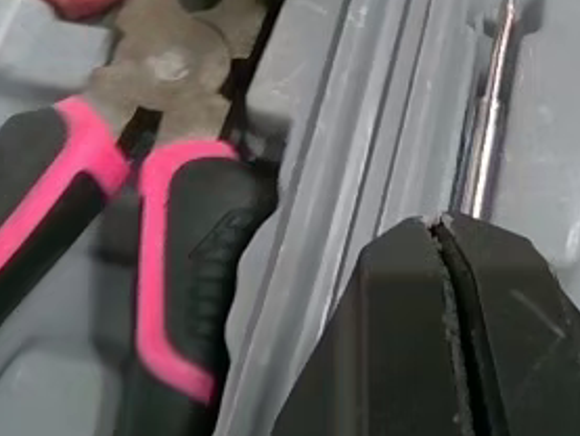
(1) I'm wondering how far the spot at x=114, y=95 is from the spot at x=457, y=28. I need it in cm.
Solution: Estimated: 6.2 cm.
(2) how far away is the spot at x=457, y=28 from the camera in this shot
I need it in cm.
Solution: The depth is 14.6 cm.
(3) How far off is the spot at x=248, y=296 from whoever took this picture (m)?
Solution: About 0.124 m.
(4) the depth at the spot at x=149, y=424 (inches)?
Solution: I'd say 4.7 in.
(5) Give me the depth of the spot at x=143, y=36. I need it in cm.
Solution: The spot at x=143, y=36 sits about 14.9 cm away.
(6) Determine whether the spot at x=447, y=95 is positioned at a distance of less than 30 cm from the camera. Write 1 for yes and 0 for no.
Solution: 1
